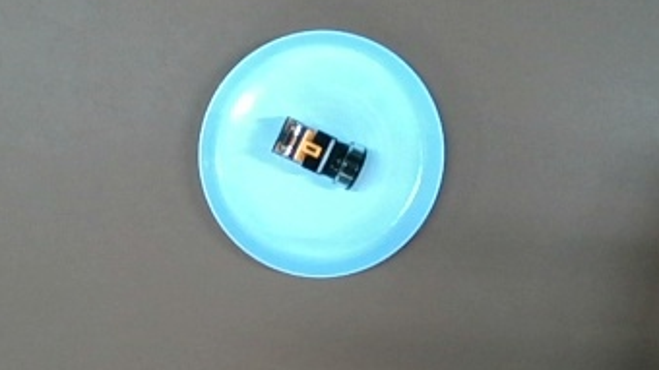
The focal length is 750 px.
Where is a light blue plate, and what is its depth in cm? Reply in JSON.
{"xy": [336, 80], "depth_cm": 57.2}
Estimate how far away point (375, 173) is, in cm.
58.2
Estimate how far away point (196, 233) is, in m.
0.60
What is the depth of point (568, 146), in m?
0.58
